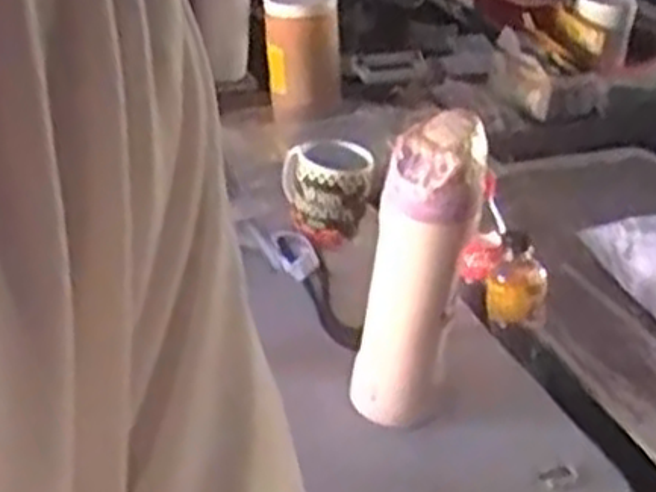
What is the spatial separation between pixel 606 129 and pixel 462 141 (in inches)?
31.12

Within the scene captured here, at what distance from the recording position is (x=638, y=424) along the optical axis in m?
0.945

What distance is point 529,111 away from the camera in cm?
146.6

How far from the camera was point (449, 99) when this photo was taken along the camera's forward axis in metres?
1.505

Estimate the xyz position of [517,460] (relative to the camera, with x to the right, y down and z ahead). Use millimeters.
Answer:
(163, 185, 899)

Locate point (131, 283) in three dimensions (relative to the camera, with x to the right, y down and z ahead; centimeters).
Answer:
(-4.7, 0.9, 25.0)

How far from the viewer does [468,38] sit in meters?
1.729

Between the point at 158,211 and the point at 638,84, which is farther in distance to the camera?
the point at 638,84

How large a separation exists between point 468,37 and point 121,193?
1.556 metres

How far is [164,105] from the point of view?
0.254 meters

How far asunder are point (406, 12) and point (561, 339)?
72.8 cm

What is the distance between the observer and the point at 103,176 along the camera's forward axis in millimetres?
238

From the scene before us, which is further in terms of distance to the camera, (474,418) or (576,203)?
(576,203)

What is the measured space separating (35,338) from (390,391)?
25.10 inches

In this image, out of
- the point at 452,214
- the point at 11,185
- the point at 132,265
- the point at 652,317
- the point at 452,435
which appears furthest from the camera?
the point at 652,317

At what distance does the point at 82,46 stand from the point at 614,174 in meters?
1.179

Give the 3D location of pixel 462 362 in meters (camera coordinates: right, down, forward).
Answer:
(0.127, 0.110, 0.985)

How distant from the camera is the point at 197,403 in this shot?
29.1 cm

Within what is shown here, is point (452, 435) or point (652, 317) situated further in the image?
point (652, 317)

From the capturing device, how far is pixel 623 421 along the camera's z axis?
95.4cm

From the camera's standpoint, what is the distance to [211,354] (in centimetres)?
29.0

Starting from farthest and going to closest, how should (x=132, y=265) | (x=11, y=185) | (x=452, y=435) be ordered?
(x=452, y=435) > (x=132, y=265) > (x=11, y=185)

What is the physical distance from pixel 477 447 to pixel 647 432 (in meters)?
0.167
